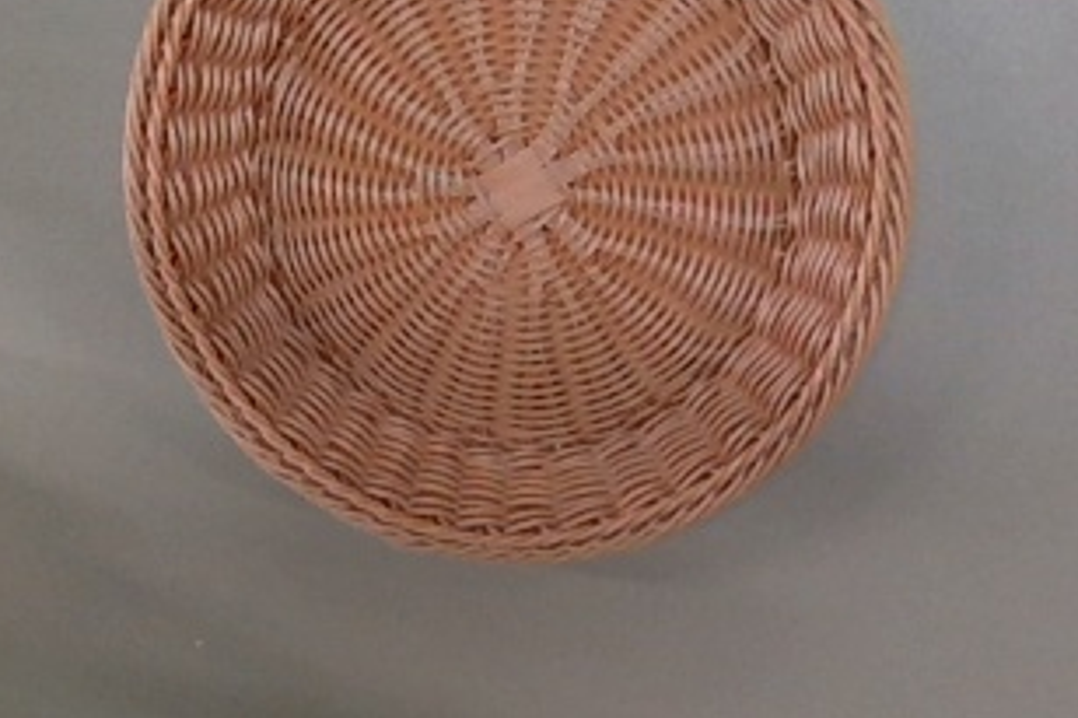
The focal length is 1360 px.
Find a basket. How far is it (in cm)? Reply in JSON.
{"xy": [516, 155], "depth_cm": 54.1}
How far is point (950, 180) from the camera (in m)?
0.55
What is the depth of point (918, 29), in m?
0.53
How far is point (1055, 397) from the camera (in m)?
0.57
